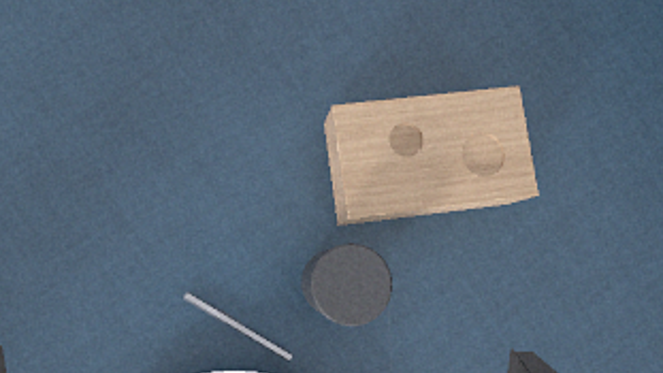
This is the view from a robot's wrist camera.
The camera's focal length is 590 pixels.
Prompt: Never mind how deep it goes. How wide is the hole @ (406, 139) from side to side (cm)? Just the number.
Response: 1.7

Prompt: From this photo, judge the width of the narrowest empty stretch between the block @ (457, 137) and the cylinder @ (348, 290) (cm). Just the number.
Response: 1.2

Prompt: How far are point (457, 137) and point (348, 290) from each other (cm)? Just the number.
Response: 9.5

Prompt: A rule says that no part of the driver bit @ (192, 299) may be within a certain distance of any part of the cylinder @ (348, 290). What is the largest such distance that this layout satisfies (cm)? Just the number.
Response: 2.4

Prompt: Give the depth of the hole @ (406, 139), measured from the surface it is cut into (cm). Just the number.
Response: 0.4

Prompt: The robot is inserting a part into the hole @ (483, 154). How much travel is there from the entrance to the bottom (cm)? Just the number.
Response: 0.3

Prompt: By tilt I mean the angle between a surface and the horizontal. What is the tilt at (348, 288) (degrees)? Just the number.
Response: 0

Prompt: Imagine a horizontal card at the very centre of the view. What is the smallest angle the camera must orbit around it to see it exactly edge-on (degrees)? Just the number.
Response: 79

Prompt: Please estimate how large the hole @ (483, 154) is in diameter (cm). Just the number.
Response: 2.1

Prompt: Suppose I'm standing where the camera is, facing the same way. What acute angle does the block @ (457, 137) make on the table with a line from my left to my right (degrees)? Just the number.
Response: 8

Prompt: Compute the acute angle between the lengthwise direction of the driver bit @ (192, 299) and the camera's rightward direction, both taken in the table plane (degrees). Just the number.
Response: 30

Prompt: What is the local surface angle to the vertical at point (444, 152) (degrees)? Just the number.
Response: 90

